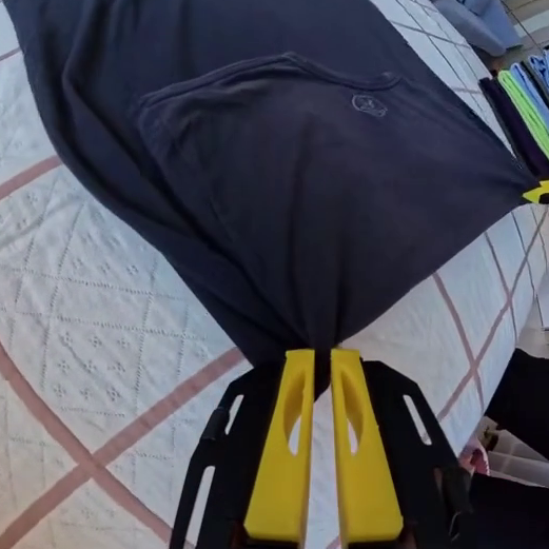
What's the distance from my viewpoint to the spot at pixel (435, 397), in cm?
That's 24.5 cm.
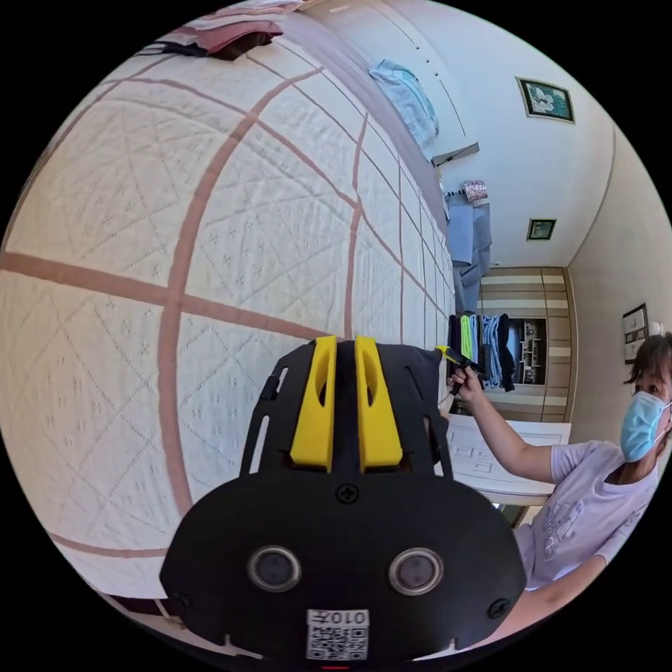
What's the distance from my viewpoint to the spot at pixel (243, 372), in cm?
That's 11.9 cm.
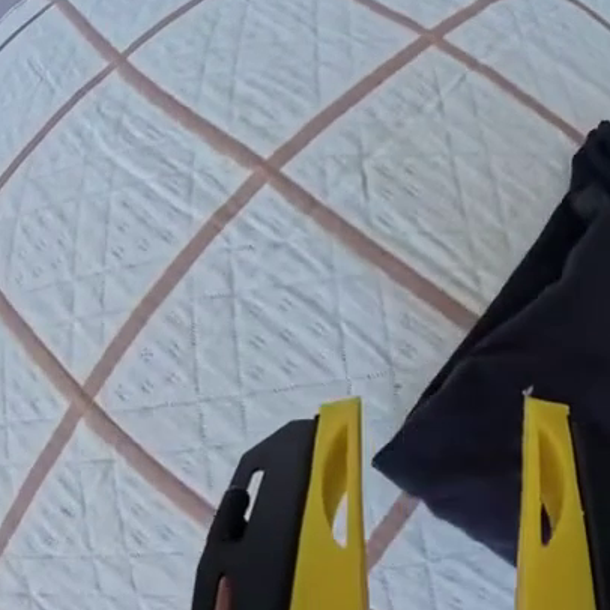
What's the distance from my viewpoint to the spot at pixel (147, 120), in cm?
That's 26.2 cm.
